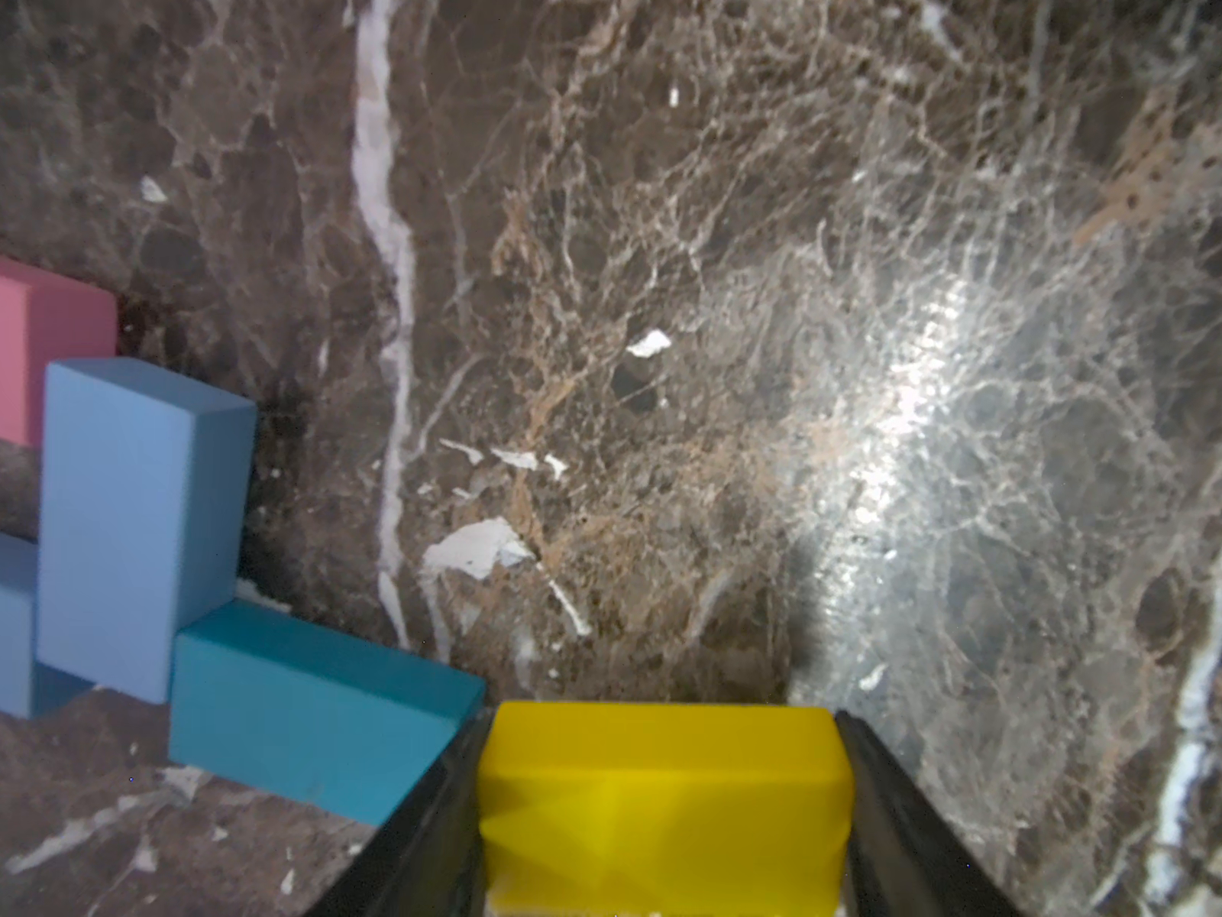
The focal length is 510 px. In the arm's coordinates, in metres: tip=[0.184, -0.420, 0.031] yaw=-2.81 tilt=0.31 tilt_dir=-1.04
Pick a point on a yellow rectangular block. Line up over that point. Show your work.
Yellow rectangular block: pixel (665, 792)
Going straight down, the gripper lands at: (664, 747)
Gap right in the picture ≈ 0.000 m
Gap up in the picture ≈ 0.004 m
Picture right, in the arm's axes = (cos(yaw), sin(yaw)) = (cos(-2.81), sin(-2.81)) = (-0.946, -0.326)
Picture up, in the arm's axes = (-sin(yaw), cos(yaw)) = (0.326, -0.946)
Move = gap right × picture right + gap up × picture up = 0.000 × (-0.946, -0.326) + 0.004 × (0.326, -0.946) = (0.001, -0.004) m
Goal = tip + move = (0.184, -0.420) + (0.001, -0.004) = (0.185, -0.424) m
Length of the move = √(0.001² + (-0.004)²) = 0.004 m
Lined up already (within 0.02 m)? 0.004 < 0.02, so yes
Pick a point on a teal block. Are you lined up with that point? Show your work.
Teal block: pixel (311, 714)
Going straight down, the gripper lands at: (664, 747)
Gap right in the picture ≈ -0.073 m
Gap up in the picture ≈ 0.000 m
Picture right, in the arm's axes = (cos(yaw), sin(yaw)) = (cos(-2.81), sin(-2.81)) = (-0.946, -0.326)
Picture up, in the arm's axes = (-sin(yaw), cos(yaw)) = (0.326, -0.946)
Move = gap right × picture right + gap up × picture up = -0.073 × (-0.946, -0.326) + 0.000 × (0.326, -0.946) = (0.069, 0.024) m
Goal = tip + move = (0.184, -0.420) + (0.069, 0.024) = (0.253, -0.396) m
Length of the move = √(0.069² + 0.024²) = 0.073 m
Lined up (within 0.02 m)? 0.073 ≥ 0.02, so no
